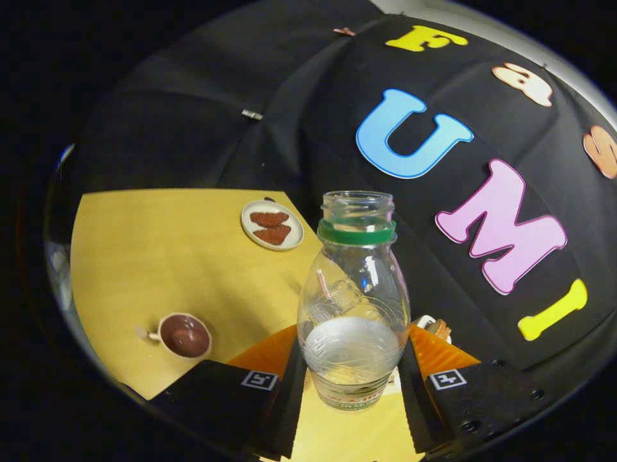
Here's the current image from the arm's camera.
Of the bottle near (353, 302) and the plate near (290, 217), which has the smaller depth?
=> The bottle
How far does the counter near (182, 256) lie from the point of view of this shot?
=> 41.9 centimeters
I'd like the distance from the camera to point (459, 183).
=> 42.3 centimeters
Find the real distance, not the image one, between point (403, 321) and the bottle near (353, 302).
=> 3.0 centimeters
